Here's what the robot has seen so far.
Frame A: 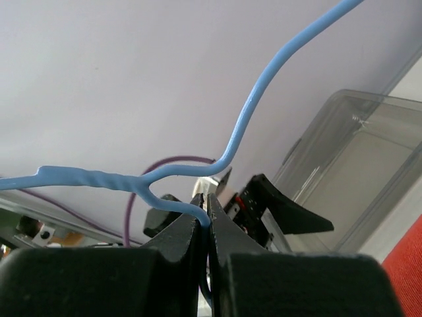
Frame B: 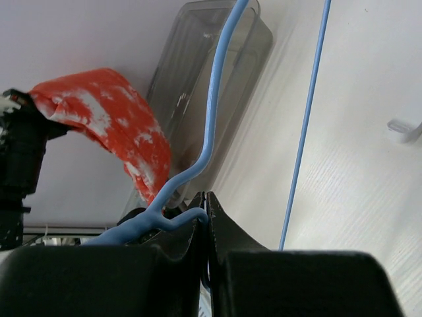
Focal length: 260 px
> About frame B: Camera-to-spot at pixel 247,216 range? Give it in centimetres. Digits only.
48.5
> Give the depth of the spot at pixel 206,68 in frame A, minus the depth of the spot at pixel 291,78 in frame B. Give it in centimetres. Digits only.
16.4
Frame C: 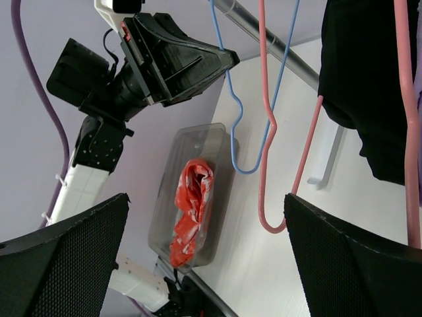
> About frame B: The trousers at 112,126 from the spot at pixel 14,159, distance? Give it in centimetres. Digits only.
16.3
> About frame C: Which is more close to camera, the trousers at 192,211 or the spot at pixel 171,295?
spot at pixel 171,295
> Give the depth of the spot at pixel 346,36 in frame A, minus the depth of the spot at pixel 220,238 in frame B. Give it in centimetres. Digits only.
56.8
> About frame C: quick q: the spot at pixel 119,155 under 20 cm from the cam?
no
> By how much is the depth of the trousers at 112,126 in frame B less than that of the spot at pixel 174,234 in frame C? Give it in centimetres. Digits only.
43.5
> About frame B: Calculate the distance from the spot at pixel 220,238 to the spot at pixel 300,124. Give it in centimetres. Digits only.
38.9
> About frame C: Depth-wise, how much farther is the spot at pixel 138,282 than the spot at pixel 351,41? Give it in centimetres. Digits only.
32.2
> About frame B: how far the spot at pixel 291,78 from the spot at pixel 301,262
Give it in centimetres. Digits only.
47.9
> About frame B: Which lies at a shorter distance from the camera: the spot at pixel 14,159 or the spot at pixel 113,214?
spot at pixel 14,159
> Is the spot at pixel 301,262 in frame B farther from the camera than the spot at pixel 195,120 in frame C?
no
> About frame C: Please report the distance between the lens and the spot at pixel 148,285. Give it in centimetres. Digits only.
58.7
